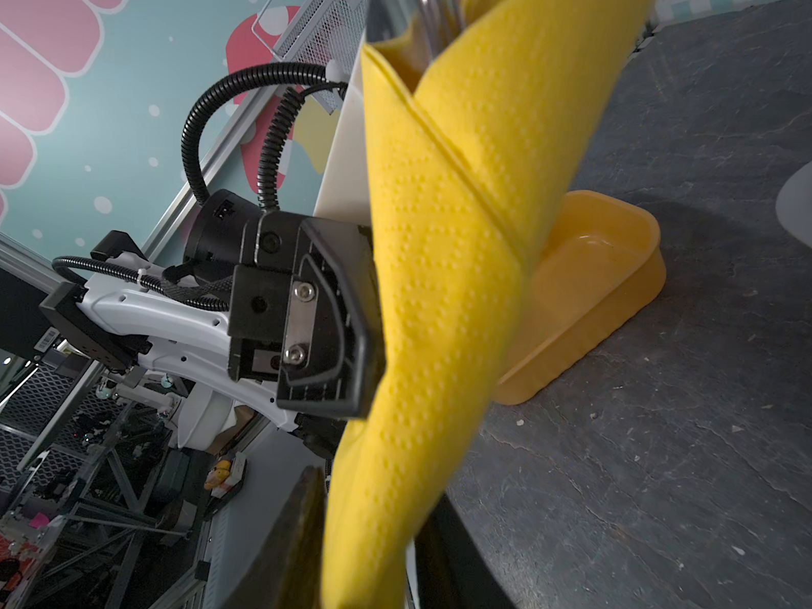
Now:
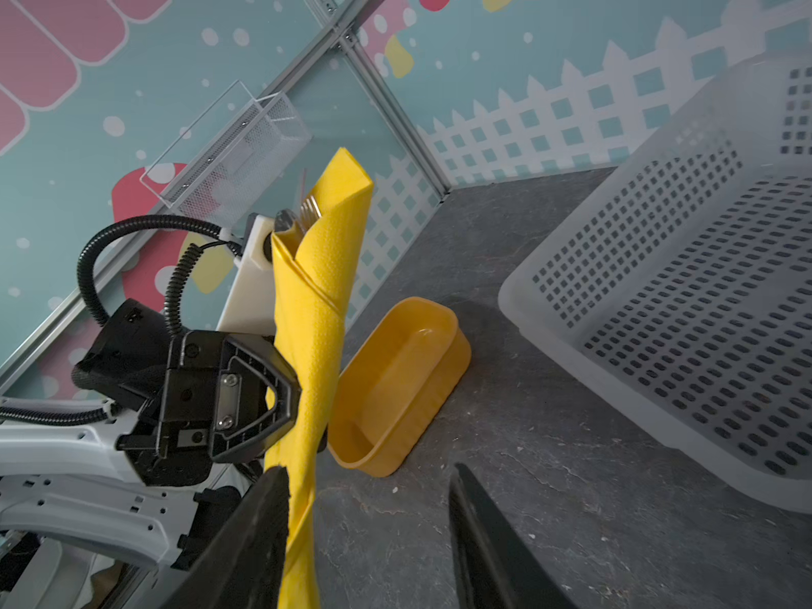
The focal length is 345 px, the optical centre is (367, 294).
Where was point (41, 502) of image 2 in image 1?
[183, 358]
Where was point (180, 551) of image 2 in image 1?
[296, 426]
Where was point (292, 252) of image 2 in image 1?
moved
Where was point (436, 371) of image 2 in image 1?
[610, 299]
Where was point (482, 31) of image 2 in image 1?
out of view
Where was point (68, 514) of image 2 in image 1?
[204, 377]
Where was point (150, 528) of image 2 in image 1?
[271, 400]
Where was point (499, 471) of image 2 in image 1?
[690, 448]
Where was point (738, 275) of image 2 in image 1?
out of view
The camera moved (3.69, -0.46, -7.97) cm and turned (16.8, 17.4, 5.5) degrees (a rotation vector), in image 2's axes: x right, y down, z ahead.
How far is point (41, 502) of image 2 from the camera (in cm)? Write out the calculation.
Match in image 1: (183, 358)
Lens distortion: small, but non-square pixels can throw off triangulation
Estimated depth: about 33.6 cm
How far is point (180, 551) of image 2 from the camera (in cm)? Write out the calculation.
Match in image 1: (296, 426)
Lens distortion: small, but non-square pixels can throw off triangulation
Estimated depth: about 38.6 cm
